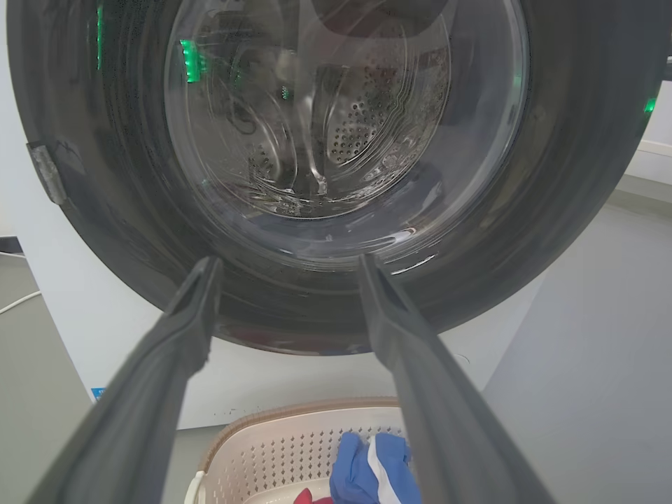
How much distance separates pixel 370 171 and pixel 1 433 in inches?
26.97

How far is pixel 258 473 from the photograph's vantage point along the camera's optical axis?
16.98 inches

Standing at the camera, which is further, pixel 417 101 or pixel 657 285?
pixel 657 285

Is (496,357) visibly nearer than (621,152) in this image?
No

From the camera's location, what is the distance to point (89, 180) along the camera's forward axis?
250 mm

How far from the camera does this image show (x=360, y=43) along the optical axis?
0.304 m

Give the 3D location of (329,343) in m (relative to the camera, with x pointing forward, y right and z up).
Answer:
(0.390, -0.009, -0.103)

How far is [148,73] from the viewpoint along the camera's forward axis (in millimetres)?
244

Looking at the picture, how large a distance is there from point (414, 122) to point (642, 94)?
0.187m

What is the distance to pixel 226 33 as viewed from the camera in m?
0.268

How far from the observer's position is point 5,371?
1.879 ft

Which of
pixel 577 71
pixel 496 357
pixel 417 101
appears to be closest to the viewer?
pixel 577 71

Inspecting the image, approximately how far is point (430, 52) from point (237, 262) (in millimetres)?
272

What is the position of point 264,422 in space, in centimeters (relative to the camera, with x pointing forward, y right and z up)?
(40.9, -8.6, -20.4)

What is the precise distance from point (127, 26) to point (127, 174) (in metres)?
0.108

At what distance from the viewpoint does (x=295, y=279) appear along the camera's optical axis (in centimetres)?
36.3

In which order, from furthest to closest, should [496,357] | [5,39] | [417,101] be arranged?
[496,357] → [417,101] → [5,39]

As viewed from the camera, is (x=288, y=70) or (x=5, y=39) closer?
(x=5, y=39)

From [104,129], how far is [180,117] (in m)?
0.061

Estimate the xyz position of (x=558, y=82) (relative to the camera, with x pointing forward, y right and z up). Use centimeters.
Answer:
(29.4, 18.6, 14.2)

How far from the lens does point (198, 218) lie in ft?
1.043

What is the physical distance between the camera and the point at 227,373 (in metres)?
0.446

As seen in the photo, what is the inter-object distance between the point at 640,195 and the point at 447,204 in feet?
5.308
